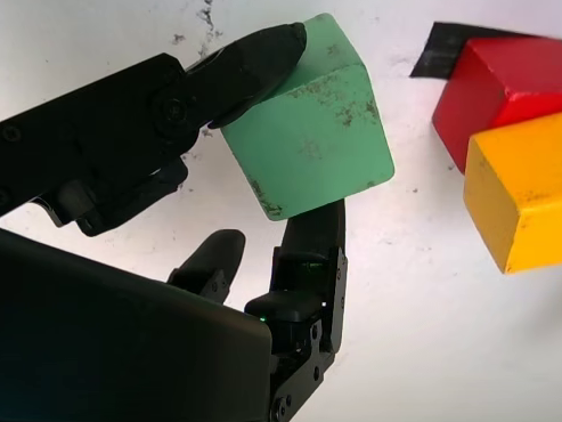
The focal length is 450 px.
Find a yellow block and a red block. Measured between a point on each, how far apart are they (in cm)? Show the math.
Yellow block: at (526, 187), depth ~ 16.9 cm
Red block: at (508, 80), depth ~ 18.8 cm
Difference in the image plane ~ 4.7 cm
Depth difference = 18.8 - 16.9 = 1.9 cm
Total distance = sqrt(difference in the image plane**2 + depth difference**2) = sqrt(4.7**2 + 1.9**2) = 5.1 cm
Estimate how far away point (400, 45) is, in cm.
21.5
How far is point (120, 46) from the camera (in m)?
0.209
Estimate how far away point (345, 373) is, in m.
0.523
